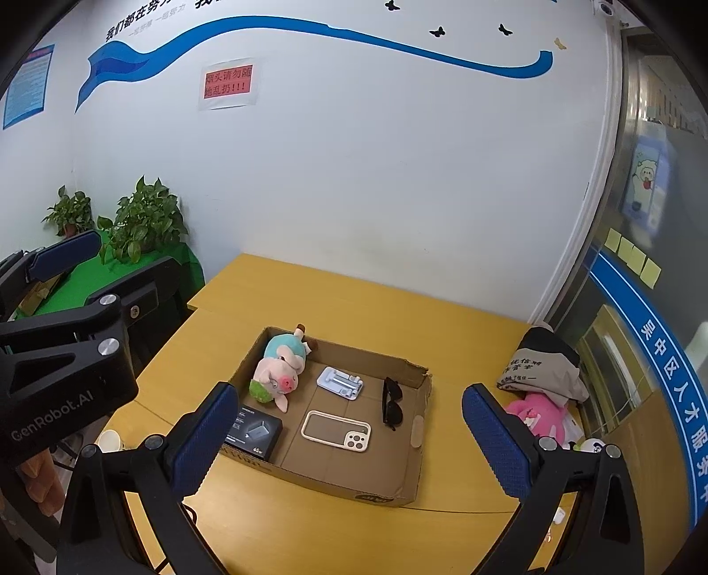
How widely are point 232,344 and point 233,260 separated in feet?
1.62

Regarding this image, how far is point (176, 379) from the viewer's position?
60.2cm

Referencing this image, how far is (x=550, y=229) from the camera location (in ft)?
2.58

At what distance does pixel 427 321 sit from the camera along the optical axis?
947mm

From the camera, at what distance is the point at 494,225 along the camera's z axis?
84.9 centimetres

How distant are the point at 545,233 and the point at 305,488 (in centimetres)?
109.5

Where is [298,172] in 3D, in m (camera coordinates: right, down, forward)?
(-0.190, -0.487, 0.903)

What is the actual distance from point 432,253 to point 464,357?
39.5 centimetres

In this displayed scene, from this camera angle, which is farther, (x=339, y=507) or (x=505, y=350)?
(x=505, y=350)

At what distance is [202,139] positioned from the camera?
0.87 m

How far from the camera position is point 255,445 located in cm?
47.0

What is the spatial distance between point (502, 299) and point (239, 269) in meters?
1.09

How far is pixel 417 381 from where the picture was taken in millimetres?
683

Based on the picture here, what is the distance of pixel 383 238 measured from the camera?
0.98 m

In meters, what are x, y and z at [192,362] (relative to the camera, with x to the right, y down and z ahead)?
(-0.442, 0.160, 0.656)

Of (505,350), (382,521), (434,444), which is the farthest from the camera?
(505,350)

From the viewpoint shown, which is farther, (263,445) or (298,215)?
(298,215)
